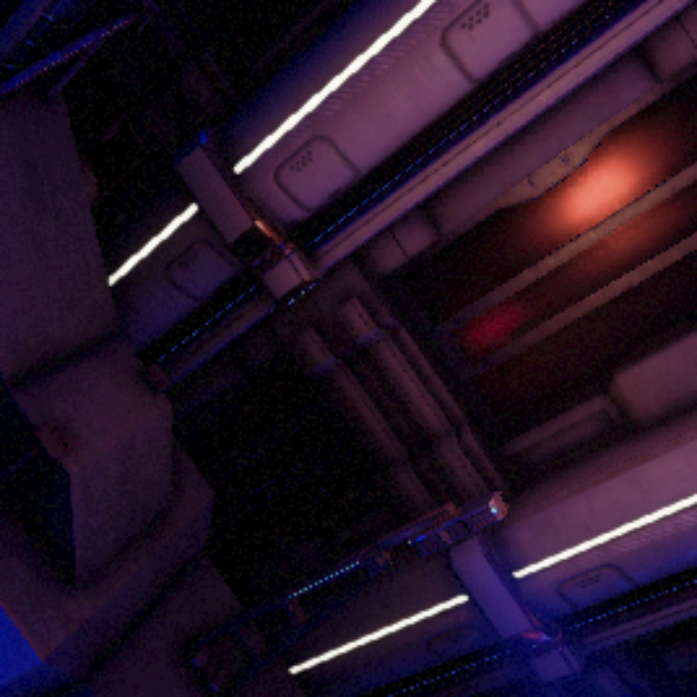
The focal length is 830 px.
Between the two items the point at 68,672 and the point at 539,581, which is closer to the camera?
the point at 68,672

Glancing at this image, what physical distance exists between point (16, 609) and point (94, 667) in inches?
38.3

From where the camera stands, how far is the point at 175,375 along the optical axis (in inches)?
355

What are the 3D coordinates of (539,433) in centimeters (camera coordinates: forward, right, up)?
(877, 190, -91)

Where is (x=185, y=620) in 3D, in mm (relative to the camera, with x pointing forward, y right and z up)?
(7331, -1517, -2518)

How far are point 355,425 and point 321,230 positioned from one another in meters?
2.26

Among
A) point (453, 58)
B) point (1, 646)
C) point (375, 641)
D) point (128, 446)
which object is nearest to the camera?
point (1, 646)

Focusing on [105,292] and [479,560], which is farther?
[479,560]

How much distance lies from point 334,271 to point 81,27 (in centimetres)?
371

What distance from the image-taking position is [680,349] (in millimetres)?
8064

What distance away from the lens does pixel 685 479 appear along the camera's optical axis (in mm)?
7486

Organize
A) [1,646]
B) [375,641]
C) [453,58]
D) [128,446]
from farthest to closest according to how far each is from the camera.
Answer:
[375,641]
[453,58]
[128,446]
[1,646]

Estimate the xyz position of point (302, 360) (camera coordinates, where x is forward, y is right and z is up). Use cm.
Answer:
(903, -54, -16)

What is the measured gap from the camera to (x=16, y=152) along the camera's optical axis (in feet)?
20.5

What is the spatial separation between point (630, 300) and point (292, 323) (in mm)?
3336

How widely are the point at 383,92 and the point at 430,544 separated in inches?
150

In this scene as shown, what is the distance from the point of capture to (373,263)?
28.6 feet

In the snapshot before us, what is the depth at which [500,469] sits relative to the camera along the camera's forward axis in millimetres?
8883

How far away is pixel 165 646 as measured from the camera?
22.8ft

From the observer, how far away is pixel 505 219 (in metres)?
8.58

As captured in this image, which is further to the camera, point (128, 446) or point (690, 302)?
point (690, 302)

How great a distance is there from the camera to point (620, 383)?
8292 mm

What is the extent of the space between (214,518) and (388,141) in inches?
209
